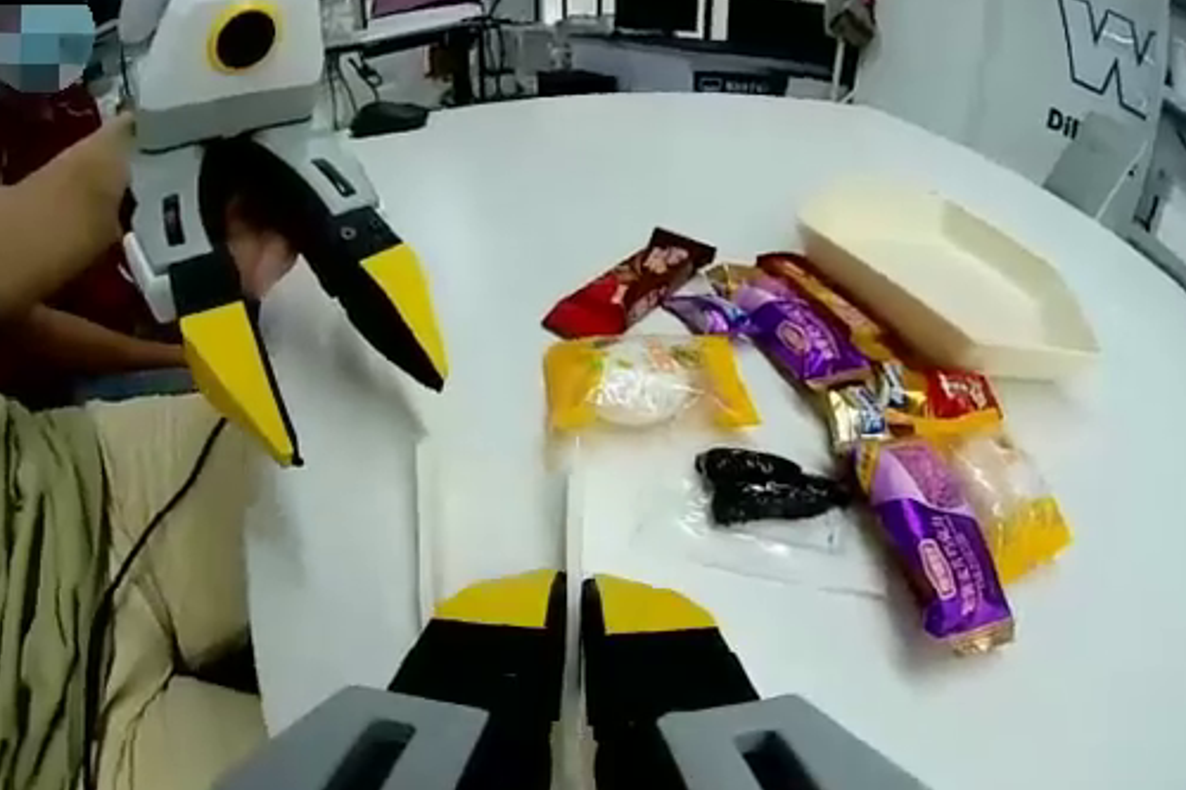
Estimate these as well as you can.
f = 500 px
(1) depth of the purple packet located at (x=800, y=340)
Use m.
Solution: 0.184 meters
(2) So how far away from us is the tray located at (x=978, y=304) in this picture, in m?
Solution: 0.231 meters
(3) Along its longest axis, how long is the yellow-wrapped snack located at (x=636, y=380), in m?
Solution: 0.069 meters
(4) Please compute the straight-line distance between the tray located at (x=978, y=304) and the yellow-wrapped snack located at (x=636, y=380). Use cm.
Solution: 24.3 centimeters
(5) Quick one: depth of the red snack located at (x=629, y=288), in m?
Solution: 0.218 meters
